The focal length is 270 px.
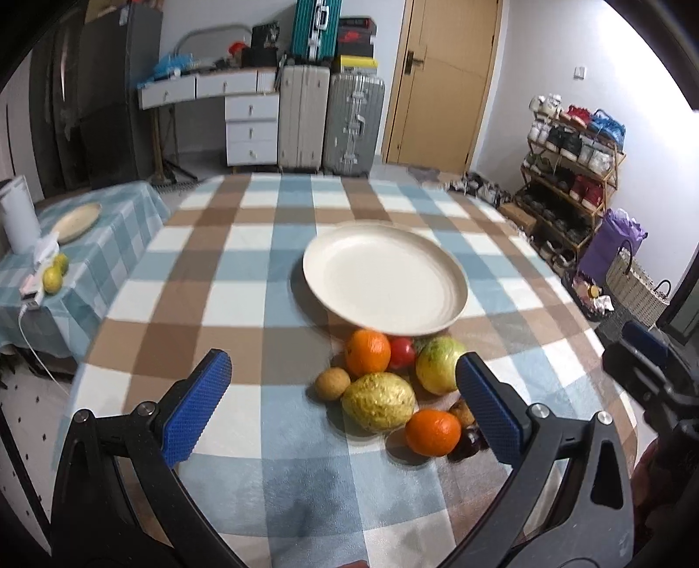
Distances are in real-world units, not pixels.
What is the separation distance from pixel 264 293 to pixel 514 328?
309 millimetres

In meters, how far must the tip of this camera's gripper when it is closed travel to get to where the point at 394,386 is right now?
0.074

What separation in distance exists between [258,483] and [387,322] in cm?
19.6

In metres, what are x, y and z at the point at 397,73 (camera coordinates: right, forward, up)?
(0.449, 1.710, 1.631)

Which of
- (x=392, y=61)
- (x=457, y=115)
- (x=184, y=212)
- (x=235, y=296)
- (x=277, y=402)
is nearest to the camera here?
(x=277, y=402)

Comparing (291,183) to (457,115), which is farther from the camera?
(457,115)

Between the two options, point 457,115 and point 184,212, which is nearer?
point 184,212

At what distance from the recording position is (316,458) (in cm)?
16.5

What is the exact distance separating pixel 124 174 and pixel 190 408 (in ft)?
7.048

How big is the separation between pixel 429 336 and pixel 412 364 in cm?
4.3

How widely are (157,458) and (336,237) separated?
12.98 inches

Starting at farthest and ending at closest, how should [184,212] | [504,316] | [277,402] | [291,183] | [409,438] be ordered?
[291,183] → [184,212] → [504,316] → [277,402] → [409,438]

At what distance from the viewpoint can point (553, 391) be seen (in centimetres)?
21.5

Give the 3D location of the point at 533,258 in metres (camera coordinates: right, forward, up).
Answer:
(0.377, 0.434, 0.032)

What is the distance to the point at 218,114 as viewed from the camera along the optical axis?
5.488 feet

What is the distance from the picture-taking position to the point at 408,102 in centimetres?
189.3

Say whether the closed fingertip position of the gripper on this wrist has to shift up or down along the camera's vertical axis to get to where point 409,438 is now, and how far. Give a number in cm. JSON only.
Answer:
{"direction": "down", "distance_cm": 8.4}

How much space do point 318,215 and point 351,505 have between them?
15.71 inches

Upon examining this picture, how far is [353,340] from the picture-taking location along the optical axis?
0.214m

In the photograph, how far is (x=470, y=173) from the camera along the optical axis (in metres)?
2.332

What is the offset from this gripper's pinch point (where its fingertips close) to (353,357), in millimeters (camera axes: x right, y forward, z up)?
(9, 78, -32)

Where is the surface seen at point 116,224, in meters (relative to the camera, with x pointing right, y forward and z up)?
(-0.605, 0.520, 0.133)

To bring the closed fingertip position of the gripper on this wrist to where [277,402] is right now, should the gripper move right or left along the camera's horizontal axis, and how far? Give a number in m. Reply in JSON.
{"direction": "left", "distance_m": 0.053}

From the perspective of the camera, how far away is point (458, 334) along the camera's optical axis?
27.5cm

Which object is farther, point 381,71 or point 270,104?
point 381,71

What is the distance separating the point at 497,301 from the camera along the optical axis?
323mm

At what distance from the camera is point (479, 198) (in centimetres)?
191.3
